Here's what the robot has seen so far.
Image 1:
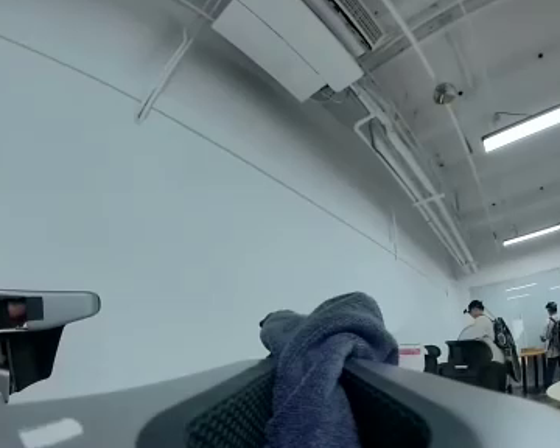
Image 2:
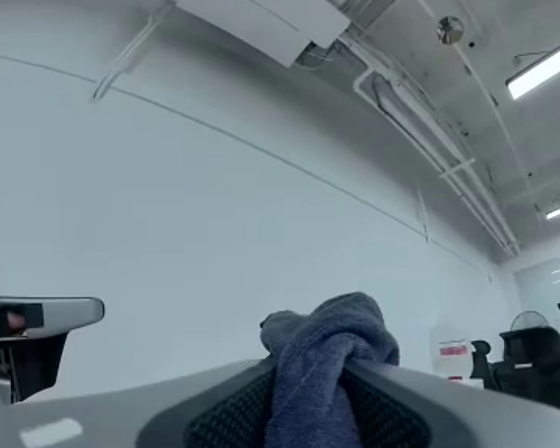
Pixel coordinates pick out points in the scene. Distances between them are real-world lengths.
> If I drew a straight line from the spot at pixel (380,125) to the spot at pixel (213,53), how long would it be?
191 centimeters
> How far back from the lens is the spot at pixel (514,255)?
341 centimeters
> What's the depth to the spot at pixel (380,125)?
248 centimeters
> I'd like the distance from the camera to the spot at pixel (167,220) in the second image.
85 centimeters
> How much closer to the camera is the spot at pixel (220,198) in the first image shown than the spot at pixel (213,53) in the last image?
30 centimeters
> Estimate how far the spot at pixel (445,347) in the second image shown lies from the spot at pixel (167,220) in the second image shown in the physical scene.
189 centimeters
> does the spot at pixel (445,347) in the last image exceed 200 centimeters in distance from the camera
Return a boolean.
false
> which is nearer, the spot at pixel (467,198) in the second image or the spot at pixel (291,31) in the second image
the spot at pixel (291,31) in the second image
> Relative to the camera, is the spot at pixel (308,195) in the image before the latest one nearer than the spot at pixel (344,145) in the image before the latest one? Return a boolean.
true
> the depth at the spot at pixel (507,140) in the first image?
155 centimeters
